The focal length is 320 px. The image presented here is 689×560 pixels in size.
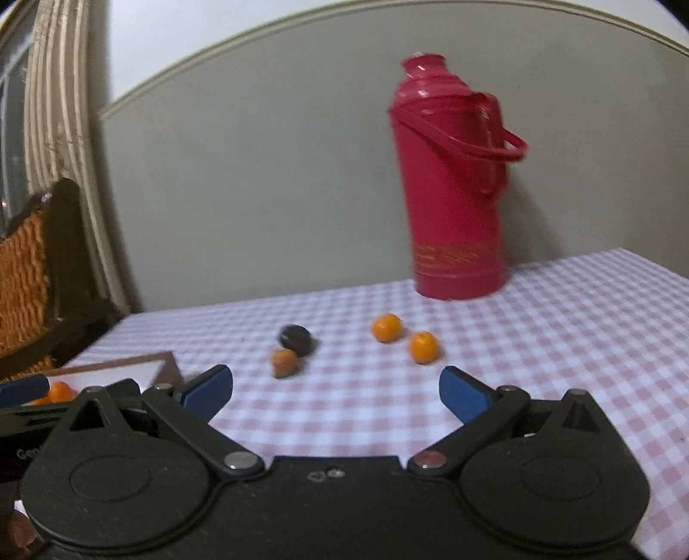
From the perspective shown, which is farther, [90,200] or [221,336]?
[90,200]

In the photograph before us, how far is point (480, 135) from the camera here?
1.193 ft

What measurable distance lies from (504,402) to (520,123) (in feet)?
1.857

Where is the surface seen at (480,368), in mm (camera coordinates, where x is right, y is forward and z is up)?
(134, 273, -73)

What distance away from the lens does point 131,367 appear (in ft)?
1.079

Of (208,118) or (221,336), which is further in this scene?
(208,118)

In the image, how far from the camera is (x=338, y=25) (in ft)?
1.462

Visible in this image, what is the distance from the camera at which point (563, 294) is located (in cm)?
36.3

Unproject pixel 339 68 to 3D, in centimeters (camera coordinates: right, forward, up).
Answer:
(0.5, 47.5, 39.6)

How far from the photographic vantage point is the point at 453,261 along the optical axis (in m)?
0.416

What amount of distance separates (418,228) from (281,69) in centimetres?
39.4

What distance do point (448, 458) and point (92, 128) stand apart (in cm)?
95.8

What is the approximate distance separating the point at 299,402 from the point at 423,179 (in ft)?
1.029

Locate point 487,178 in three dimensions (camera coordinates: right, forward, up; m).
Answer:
(0.199, 0.373, 0.147)

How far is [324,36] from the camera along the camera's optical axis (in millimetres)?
458

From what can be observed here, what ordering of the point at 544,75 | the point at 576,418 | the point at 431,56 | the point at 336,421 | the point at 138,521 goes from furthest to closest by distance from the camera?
the point at 544,75 > the point at 431,56 > the point at 336,421 > the point at 576,418 > the point at 138,521

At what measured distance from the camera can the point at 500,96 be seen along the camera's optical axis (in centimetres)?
43.8

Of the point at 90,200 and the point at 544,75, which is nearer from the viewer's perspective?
the point at 544,75

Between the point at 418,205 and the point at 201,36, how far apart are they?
2.010 feet

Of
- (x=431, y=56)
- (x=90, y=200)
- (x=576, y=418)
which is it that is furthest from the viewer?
(x=90, y=200)

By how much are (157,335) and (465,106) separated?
0.610m

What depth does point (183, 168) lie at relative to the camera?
0.584m

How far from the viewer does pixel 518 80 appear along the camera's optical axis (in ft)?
1.375
